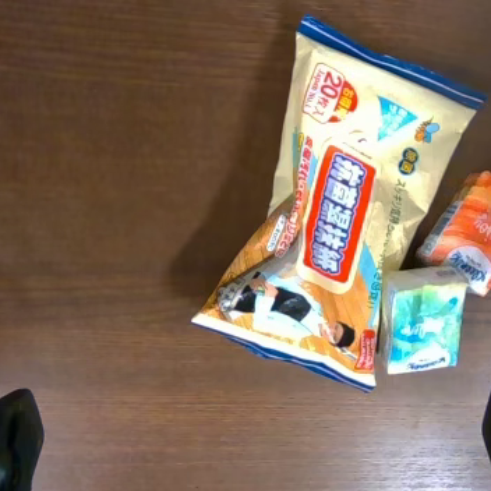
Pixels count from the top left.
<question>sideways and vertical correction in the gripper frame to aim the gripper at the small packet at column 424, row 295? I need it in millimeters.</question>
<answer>right by 106 millimeters, then down by 86 millimeters</answer>
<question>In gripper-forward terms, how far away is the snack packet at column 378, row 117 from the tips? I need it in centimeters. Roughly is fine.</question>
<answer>24 centimeters</answer>
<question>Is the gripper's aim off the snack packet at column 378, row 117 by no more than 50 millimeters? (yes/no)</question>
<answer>no</answer>
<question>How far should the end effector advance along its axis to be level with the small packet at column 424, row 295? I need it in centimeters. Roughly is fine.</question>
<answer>19 centimeters</answer>
